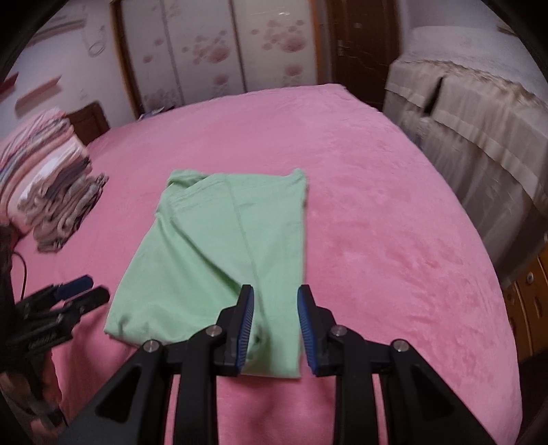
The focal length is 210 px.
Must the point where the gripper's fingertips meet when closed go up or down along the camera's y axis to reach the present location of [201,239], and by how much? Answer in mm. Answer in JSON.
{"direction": "up", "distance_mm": 33}

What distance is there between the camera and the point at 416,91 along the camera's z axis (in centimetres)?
80.3

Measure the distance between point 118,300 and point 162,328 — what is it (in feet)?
0.25

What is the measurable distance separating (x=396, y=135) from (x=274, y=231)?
412 mm

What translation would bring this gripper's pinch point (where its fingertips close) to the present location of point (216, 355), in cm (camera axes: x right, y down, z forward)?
(-2.3, 0.7, -6.4)

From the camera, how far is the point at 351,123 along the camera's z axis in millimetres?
479

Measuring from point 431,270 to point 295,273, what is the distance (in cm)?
16.1

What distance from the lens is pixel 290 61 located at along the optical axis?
139.9 cm

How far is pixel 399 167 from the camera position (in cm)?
32.1

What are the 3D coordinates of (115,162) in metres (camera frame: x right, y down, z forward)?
(-0.656, -0.301, 0.638)

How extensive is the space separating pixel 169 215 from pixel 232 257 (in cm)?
13.0

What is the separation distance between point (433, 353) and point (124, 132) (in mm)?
1842

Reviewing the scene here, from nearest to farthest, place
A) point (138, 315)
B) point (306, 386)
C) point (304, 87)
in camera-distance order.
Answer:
point (306, 386) < point (138, 315) < point (304, 87)

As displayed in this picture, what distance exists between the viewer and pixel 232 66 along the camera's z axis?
1.46 metres

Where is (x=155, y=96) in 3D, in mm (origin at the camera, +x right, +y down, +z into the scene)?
(-1325, -1546, 1664)

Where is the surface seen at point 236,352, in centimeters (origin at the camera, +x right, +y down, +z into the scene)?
(-1.4, 4.2, 6.7)

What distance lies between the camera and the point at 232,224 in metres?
0.26

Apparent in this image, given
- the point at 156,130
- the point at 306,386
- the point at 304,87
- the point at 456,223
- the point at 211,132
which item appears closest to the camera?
the point at 306,386

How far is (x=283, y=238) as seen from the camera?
24.5cm

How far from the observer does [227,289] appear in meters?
0.18

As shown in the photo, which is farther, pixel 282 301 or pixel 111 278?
pixel 111 278

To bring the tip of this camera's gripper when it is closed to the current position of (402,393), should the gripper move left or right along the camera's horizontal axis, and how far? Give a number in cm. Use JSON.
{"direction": "right", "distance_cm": 3.8}

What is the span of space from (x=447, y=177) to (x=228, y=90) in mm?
1948

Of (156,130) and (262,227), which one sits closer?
(262,227)

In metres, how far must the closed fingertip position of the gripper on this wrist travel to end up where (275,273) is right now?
0.09

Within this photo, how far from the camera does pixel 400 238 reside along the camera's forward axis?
22.5 centimetres

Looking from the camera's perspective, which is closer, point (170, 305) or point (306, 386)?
point (306, 386)
